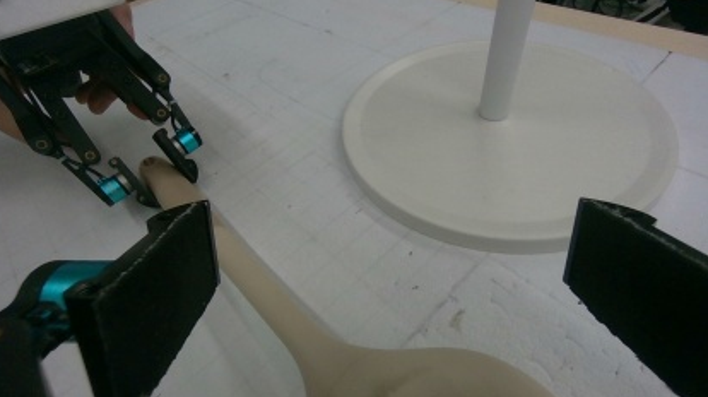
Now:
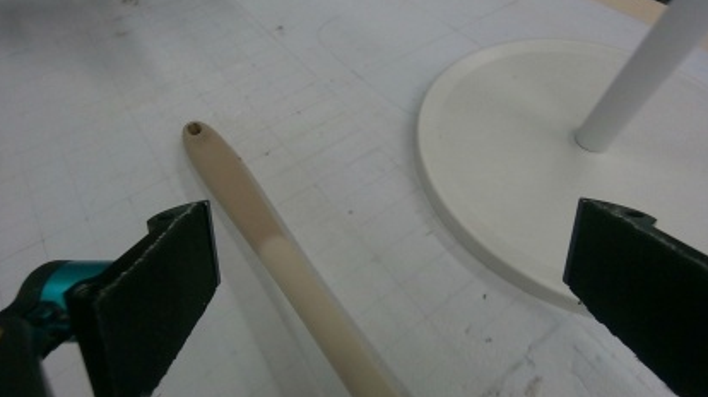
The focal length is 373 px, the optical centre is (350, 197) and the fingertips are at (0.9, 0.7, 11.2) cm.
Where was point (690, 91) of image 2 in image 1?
[560, 58]
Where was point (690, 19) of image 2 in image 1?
out of view
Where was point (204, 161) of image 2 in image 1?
[156, 183]
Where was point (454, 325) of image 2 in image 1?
[384, 281]
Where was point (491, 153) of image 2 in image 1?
[407, 137]
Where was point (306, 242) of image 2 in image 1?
[251, 236]
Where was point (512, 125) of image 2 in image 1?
[424, 113]
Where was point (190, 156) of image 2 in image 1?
[146, 183]
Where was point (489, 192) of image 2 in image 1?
[408, 168]
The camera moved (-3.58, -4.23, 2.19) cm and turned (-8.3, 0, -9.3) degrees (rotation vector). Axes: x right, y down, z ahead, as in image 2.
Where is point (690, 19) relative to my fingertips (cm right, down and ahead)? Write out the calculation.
Match in image 1: out of view, so can't triangulate
Depth ≈ 15.3 cm
Right of the camera = (x - centre x) * depth / focal length = (690 - 350) * 15.3 / 373 = 13.9 cm
Down from the camera = (y - centre y) * depth / focal length = (19 - 197) * 15.3 / 373 = -7.3 cm
From the fingertips = (right, down, depth) - fingertips = (13.9, -7.3, 15.3) - (0.9, 0.7, 11.2) = (13.0, -8.0, 4.1) cm
Between the fingers? no
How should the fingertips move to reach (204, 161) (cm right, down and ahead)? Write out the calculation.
Match in image 1: (156, 183)
Lens distortion: small
Corrected for the turn = (156, 183) rotated by (8.3, 0, 9.3) degrees = (161, 96)
Parallax in y = 96 - 161 = -65 px
Pixels from centre = 96 - 197 = -101 px
Depth = (focal length * move down - pixels from centre * move ahead) / parallax = (373 * (-4.23) - (-101) * 2.19) / (-65) = (-1577.79 - (-221.19)) / (-65) = -1356.6 / (-65) = 20.9 cm
Right of the camera = (x - centre x) * depth / focal length = (204 - 350) * 20.9 / 373 = -8.2 cm
Down from the camera = (y - centre y) * depth / focal length = (161 - 197) * 20.9 / 373 = -2.0 cm
From the fingertips = (right, down, depth) - fingertips = (-8.2, -2.0, 20.9) - (0.9, 0.7, 11.2) = (-9.1, -2.7, 9.7) cm
Between the fingers? no
